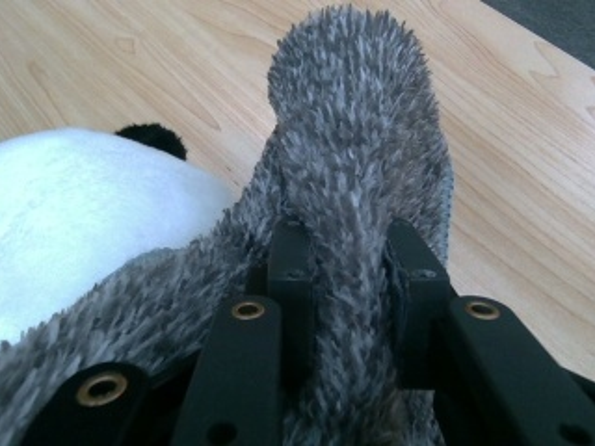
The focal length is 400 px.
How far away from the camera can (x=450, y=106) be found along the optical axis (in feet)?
0.790

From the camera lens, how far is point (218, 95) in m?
0.260

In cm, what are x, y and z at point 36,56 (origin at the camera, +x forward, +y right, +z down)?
(28.6, -18.4, -11.7)

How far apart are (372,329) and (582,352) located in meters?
0.167

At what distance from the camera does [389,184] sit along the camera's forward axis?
4.02 inches

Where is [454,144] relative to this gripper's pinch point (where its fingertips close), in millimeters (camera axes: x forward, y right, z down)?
(120, 80, -55)

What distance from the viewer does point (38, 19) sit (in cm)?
29.8

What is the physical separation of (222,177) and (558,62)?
219mm

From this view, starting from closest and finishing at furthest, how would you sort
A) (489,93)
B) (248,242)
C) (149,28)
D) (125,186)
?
(248,242) → (125,186) → (489,93) → (149,28)

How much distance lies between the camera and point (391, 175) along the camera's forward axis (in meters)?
0.104

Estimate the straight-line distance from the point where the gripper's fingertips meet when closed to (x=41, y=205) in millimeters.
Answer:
89

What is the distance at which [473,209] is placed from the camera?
0.218 meters

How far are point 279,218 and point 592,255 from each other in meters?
0.187

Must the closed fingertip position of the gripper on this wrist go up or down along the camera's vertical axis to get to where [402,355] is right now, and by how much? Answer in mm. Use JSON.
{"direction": "down", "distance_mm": 18}

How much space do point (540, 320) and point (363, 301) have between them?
15.8 centimetres

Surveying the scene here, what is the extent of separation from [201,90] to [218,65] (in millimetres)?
21

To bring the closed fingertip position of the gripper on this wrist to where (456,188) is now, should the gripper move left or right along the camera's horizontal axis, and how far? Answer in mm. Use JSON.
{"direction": "right", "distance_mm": 77}

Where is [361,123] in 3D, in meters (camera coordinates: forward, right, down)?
(0.104, 0.017, -0.026)

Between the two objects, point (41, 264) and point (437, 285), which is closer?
point (437, 285)

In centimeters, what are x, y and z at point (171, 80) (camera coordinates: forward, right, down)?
(26.7, -8.3, -9.4)

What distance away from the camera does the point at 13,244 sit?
0.382 feet

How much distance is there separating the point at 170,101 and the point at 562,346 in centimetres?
26.1

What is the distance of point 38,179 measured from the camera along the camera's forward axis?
0.125 metres

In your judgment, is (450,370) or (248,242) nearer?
(450,370)

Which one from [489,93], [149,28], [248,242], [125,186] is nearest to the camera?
[248,242]

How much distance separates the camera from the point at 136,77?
27.1 centimetres

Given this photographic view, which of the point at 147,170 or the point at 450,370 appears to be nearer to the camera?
the point at 450,370
